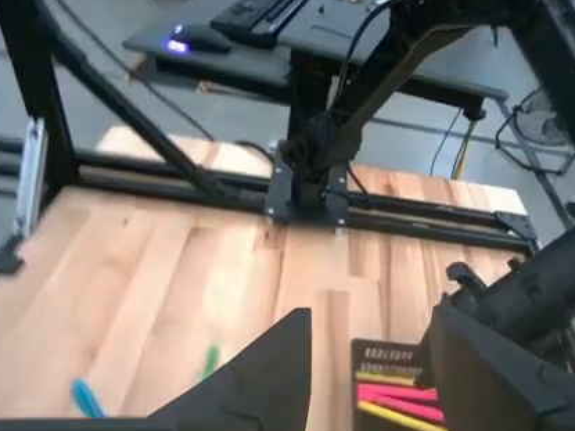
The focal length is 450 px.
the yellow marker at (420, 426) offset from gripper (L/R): 0.08 m to the right
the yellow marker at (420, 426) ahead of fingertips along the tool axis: 0.27 m
